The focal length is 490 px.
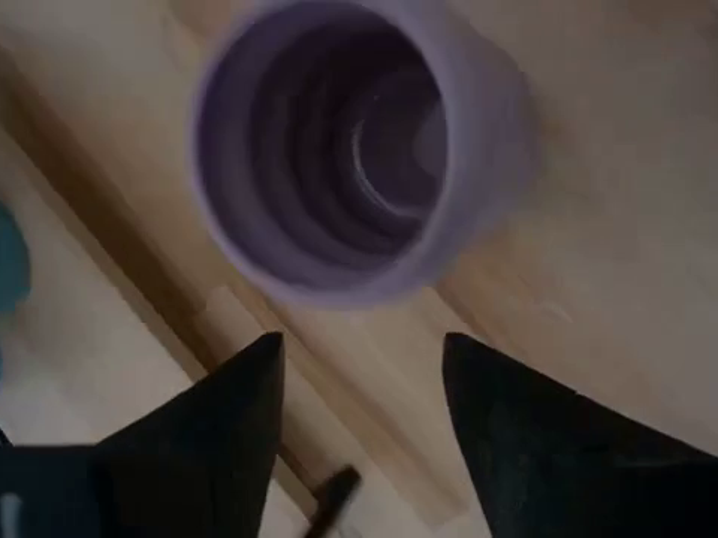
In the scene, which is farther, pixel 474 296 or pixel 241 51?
pixel 474 296

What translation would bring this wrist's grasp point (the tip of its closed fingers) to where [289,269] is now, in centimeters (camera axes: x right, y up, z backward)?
(-2.4, 2.0, -3.0)

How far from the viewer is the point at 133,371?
0.839 ft

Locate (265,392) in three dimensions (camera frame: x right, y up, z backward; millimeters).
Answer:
(-16, -21, -80)

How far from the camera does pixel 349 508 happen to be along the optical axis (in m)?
0.27

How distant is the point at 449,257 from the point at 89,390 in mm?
246

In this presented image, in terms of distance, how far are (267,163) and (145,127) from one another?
0.16 meters

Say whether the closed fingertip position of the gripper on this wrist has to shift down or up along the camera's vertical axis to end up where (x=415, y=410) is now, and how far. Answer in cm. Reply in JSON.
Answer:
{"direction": "down", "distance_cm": 5.2}

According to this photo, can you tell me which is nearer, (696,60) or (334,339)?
(696,60)

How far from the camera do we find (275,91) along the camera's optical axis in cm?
14.7

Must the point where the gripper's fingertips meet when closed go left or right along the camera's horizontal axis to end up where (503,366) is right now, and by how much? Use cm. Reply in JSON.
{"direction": "right", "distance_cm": 2.2}

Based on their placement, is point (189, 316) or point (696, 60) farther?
point (189, 316)

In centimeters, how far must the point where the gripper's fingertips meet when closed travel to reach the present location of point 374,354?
14.1

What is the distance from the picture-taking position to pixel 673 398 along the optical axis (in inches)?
7.95

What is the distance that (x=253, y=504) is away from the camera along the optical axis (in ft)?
0.25

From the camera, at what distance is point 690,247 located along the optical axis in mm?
189

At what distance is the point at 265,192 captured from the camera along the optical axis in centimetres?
15.3

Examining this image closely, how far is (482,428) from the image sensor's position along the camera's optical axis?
0.287ft

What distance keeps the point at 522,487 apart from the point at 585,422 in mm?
16

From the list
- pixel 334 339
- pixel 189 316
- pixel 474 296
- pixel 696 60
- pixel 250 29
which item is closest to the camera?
pixel 250 29

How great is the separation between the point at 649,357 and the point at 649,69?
0.364 feet

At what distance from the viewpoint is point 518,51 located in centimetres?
19.5

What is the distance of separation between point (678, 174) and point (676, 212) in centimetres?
1.4

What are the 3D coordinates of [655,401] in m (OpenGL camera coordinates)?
(0.122, -0.054, -0.205)

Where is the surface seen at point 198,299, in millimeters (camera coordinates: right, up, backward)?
(-97, -18, -286)

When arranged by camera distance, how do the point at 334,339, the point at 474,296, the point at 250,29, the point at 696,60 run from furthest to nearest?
the point at 334,339, the point at 474,296, the point at 696,60, the point at 250,29

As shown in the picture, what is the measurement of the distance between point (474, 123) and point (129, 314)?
0.21 m
